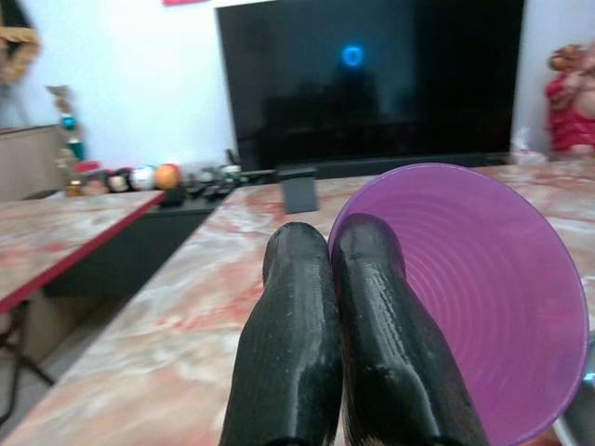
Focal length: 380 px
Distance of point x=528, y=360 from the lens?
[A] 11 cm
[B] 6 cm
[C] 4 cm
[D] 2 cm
A

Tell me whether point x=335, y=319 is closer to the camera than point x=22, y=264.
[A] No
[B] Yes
B

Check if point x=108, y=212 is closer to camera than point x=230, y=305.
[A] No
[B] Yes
A

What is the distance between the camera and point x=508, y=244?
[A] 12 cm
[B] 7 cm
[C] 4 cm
A

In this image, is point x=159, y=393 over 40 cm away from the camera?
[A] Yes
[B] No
B

